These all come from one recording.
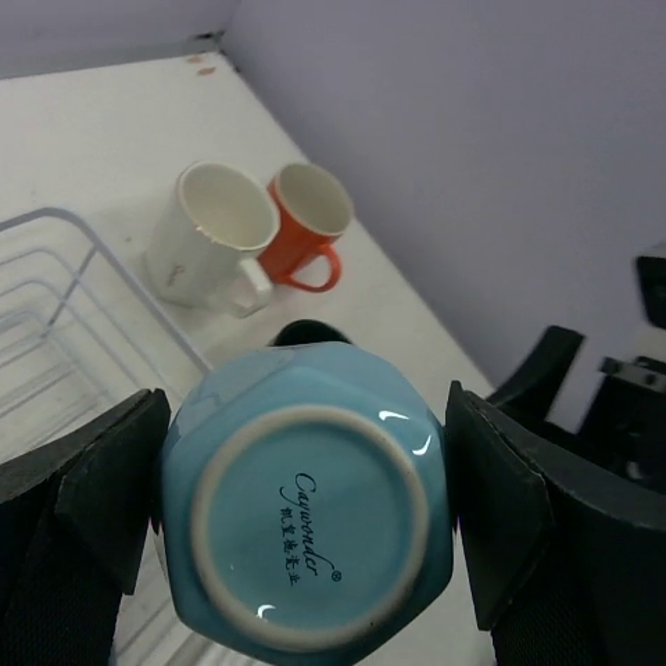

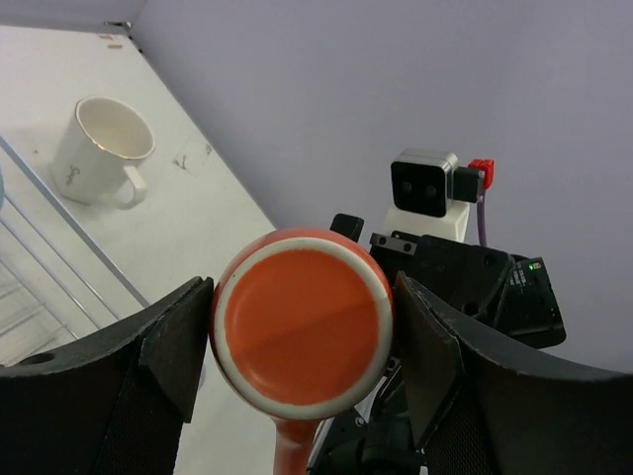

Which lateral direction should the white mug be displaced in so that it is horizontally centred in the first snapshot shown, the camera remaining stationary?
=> right
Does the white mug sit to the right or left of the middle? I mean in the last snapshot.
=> left
